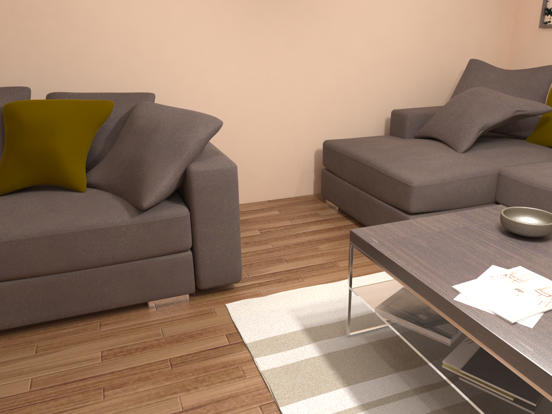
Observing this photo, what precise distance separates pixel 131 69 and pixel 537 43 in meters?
3.56

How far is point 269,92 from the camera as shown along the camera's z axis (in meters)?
3.91

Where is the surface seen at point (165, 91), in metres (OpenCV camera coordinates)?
(-0.84, -0.88, 3.62)

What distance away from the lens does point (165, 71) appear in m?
3.58

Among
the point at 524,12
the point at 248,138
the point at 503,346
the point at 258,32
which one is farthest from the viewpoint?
the point at 524,12

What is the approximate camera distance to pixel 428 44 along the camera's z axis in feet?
14.1

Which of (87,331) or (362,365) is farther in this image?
(87,331)

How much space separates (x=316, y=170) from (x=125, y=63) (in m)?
1.82

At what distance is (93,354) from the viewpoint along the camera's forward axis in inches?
86.7

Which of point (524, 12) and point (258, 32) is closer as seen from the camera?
point (258, 32)

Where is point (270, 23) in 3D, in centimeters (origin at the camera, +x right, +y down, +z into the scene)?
(-4, -144, 374)

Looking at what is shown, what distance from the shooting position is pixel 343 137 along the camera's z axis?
14.1 ft

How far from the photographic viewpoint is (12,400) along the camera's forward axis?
193cm

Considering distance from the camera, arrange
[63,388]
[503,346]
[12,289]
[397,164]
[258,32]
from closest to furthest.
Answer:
[503,346], [63,388], [12,289], [397,164], [258,32]

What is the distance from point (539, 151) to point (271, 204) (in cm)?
208

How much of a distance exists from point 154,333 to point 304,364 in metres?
0.77

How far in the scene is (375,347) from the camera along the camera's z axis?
7.24 ft

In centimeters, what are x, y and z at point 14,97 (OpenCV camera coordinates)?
(-157, -66, 287)

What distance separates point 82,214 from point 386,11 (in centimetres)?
306

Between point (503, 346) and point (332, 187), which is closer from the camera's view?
point (503, 346)

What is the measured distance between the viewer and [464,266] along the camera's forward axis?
177 cm

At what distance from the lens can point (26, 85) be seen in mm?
3285

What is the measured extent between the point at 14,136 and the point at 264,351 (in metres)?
1.78
